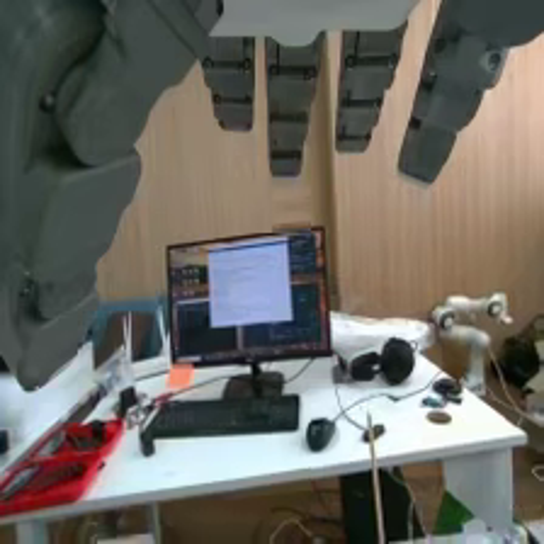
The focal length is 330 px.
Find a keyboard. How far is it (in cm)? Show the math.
Position in the image: (224, 416)
Edges: (153, 421), (301, 412)
Size in the image = √((301 - 153)² + (421 - 412)²) = 148 px
Real size ≈ 43.1 cm
Depth = focal length · real size / size in the image = 330 · 43.1 / 148 = 96.1 cm
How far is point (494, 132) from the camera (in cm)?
268.0
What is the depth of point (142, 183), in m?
2.768
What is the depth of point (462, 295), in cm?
272.5
